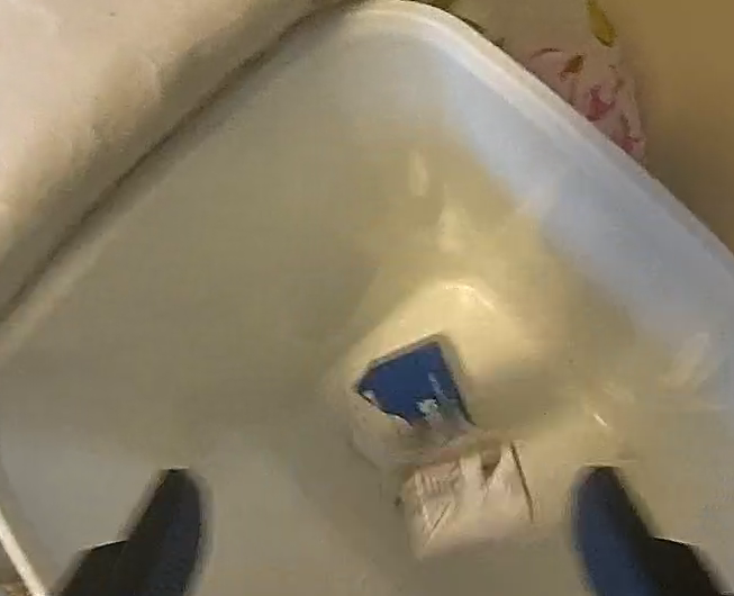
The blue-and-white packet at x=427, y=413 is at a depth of 39.2 centimeters.
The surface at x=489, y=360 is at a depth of 40.2 centimeters.
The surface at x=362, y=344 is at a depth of 41.2 centimeters.
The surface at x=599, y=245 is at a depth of 21.6 centimeters.
